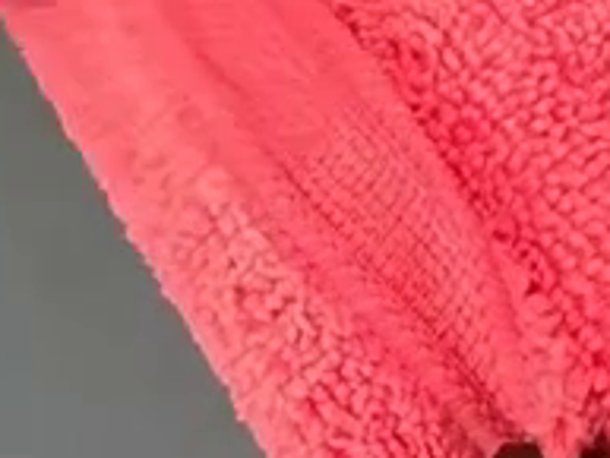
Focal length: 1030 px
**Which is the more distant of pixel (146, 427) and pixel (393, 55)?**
pixel (146, 427)

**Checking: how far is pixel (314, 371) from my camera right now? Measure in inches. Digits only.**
4.7

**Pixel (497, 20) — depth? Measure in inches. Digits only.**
4.7

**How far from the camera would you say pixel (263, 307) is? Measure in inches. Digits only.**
4.9

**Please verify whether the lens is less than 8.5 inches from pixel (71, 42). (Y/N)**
Y.

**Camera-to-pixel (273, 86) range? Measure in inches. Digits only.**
5.1

